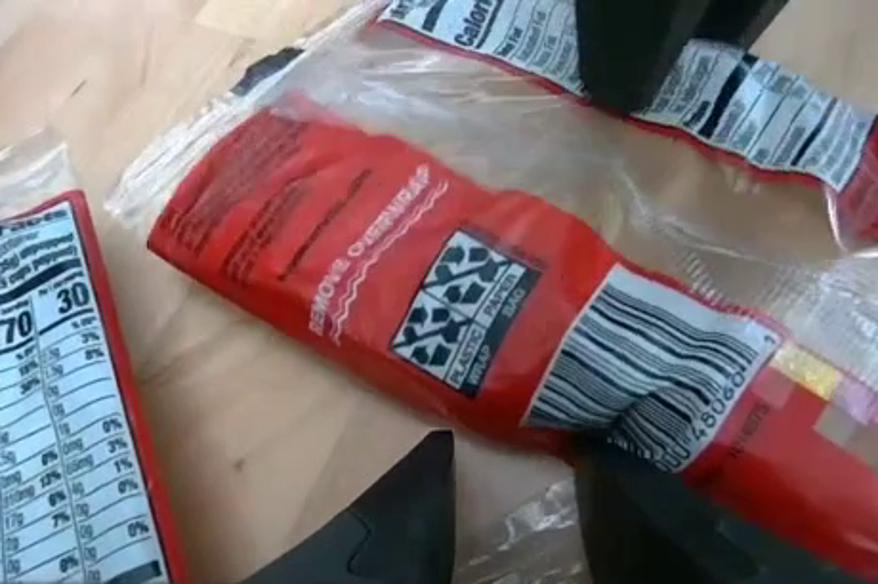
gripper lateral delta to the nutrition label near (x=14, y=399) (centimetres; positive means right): -8.9
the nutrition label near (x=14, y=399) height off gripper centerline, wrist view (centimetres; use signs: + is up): 1.0
